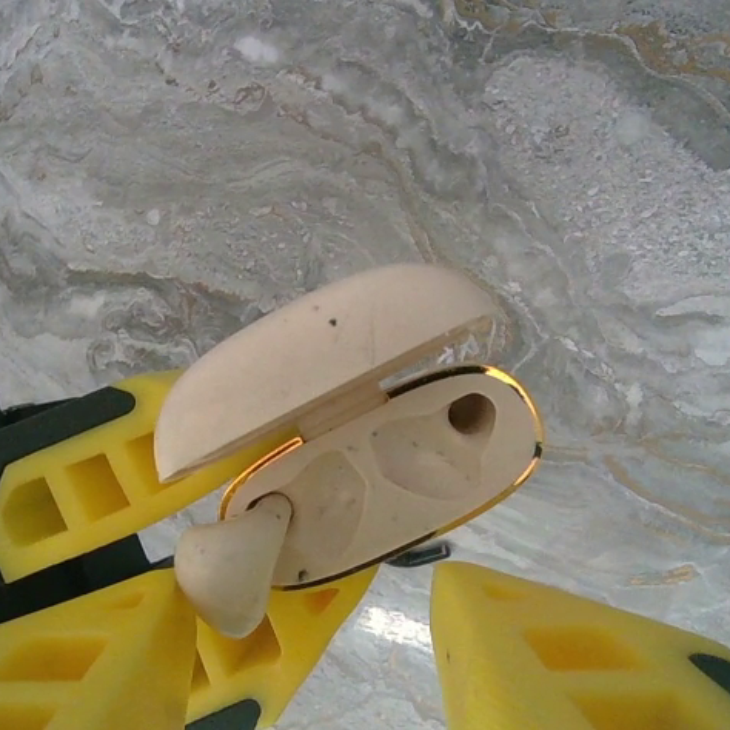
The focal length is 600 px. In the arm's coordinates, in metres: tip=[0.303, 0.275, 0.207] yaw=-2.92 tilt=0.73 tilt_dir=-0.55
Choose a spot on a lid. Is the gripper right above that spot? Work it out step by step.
Lid: pixel (308, 365)
Going straight down, the gripper lands at: (315, 594)
Offset right in the image ≈ 0.009 m
Offset up in the image ≈ 0.035 m
Image right, in the arm's axes = (cos(yaw), sin(yaw)) = (cos(-2.92), sin(-2.92)) = (-0.976, -0.220)
Image up, in the arm's axes = (-sin(yaw), cos(yaw)) = (0.220, -0.976)
Move = offset right × image right + offset up × image up = 0.009 × (-0.976, -0.220) + 0.035 × (0.220, -0.976) = (-0.001, -0.036) m
New position = tip + move = (0.303, 0.275) + (-0.001, -0.036) = (0.302, 0.239) m
Length of the move = √((-0.001)² + (-0.036)²) = 0.036 m
Lined up (within 0.02 m)? 0.036 ≥ 0.02, so no
